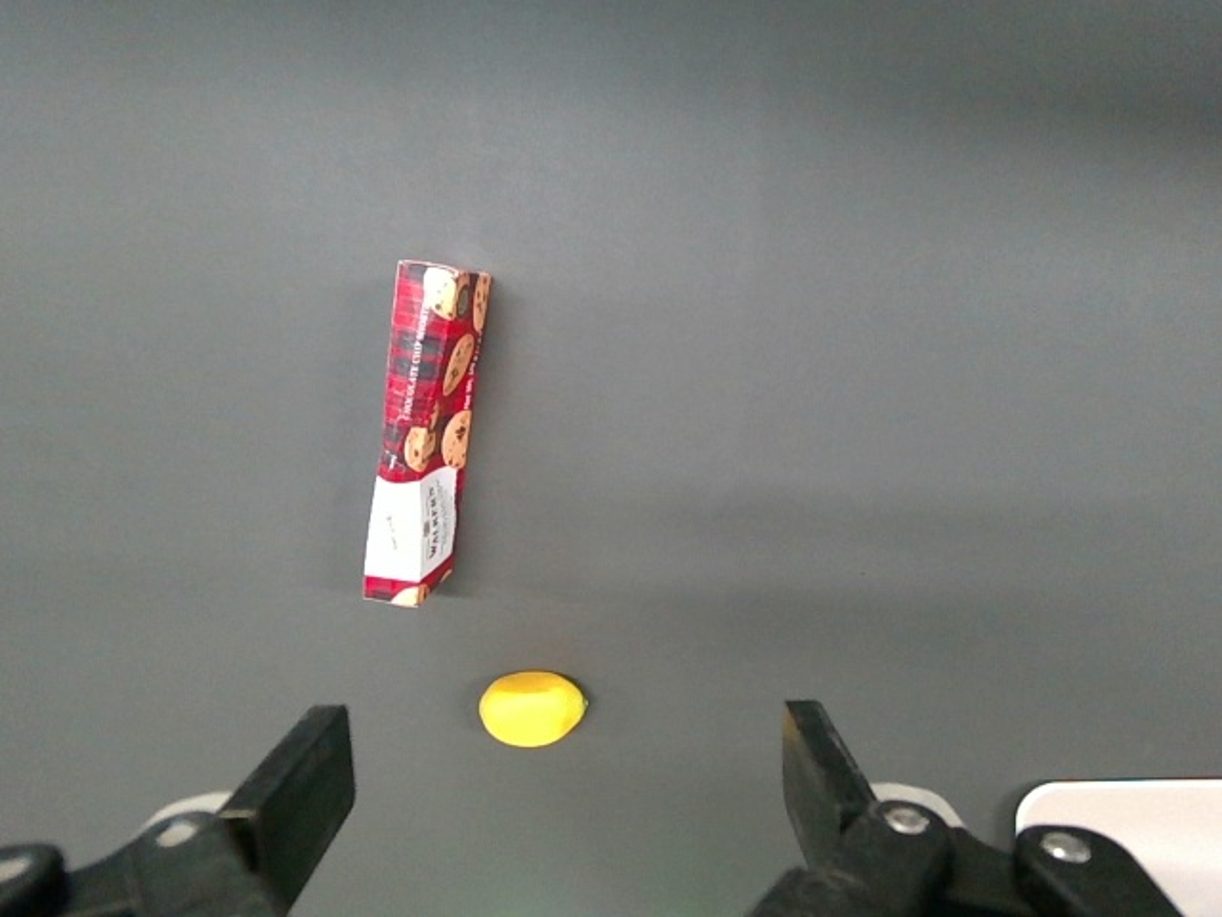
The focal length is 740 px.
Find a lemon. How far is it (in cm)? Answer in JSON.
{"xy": [527, 707], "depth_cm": 56.3}
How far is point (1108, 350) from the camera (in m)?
0.56
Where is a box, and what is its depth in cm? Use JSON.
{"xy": [440, 310], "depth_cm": 46.1}
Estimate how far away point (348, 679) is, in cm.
60.2
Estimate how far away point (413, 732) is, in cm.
60.9
